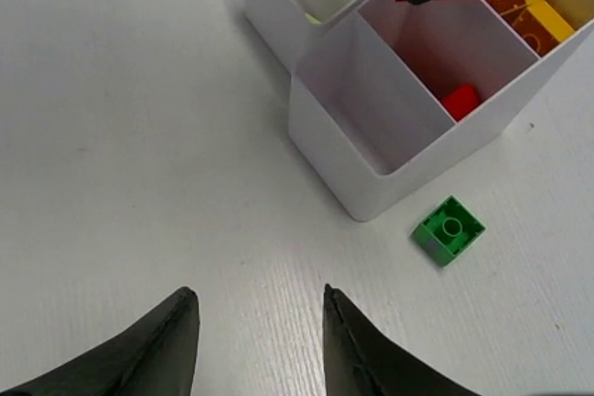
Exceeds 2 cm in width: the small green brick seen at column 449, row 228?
Yep

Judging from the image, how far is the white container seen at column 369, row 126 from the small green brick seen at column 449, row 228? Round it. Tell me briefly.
Somewhere around 9 cm.

